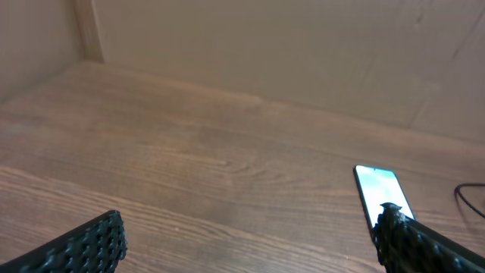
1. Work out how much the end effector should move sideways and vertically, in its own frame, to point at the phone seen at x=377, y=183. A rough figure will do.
To line the gripper up with the phone seen at x=377, y=183 in its own frame, it should move 23 centimetres to the right and 19 centimetres down.
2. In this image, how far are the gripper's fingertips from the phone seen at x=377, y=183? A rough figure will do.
Measured from the fingertips, the phone seen at x=377, y=183 is 41 centimetres away.
